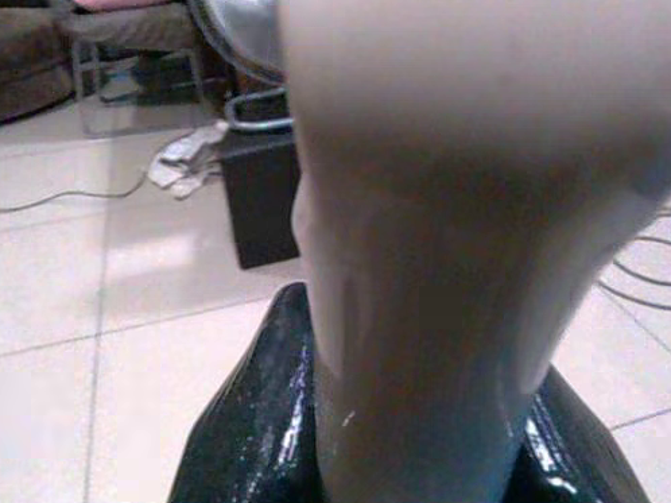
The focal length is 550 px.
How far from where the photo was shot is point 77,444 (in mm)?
869

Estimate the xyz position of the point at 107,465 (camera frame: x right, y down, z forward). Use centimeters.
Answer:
(-35.1, 33.0, 83.7)

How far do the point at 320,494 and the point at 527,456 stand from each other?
0.076 feet

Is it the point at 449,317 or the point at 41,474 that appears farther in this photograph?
the point at 41,474

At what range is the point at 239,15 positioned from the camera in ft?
3.399

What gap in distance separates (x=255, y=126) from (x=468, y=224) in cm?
109.7

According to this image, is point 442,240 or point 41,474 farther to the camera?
point 41,474

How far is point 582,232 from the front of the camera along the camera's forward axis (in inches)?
2.24

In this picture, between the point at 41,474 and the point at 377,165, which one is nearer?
the point at 377,165

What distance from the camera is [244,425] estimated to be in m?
0.061

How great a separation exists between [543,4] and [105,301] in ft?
3.945

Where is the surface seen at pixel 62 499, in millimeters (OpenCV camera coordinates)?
(-401, 365, 798)

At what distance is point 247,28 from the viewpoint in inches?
41.24

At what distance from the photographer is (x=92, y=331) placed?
1.069m

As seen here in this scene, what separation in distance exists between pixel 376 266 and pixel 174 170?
1.577 m

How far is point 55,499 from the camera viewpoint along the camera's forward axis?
798 millimetres

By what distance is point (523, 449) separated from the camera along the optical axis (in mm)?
60

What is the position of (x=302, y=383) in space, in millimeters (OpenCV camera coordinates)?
(-4, 15, 61)

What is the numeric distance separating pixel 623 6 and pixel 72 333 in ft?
3.825

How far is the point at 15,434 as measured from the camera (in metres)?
0.887

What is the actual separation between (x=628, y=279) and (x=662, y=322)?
0.126 meters
